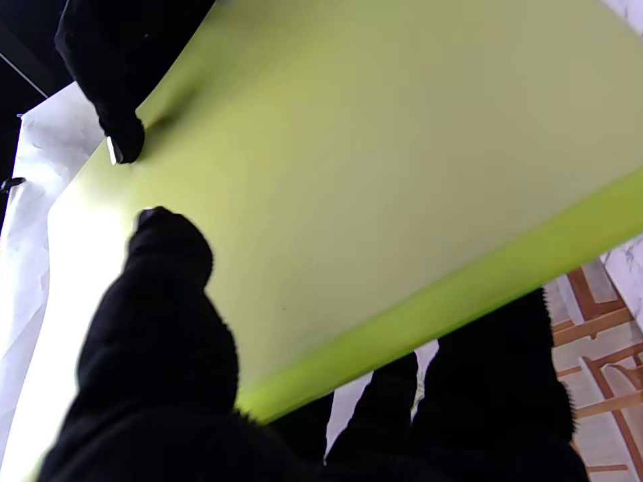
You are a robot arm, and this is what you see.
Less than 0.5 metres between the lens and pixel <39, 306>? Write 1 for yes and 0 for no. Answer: 0
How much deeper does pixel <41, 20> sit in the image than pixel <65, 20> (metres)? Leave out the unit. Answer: 2.91
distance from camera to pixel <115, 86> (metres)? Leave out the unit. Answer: 0.22
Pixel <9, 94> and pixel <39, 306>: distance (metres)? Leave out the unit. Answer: 3.05
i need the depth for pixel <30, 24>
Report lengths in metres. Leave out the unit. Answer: 3.05
